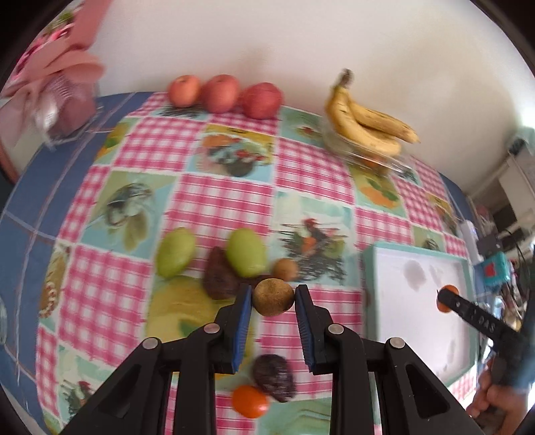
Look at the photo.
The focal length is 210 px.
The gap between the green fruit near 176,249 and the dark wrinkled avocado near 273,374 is 4 inches.
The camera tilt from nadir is 31°.
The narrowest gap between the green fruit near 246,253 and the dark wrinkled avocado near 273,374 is 3 inches.
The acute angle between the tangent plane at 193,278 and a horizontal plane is 0°.
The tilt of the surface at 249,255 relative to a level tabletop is 12°.
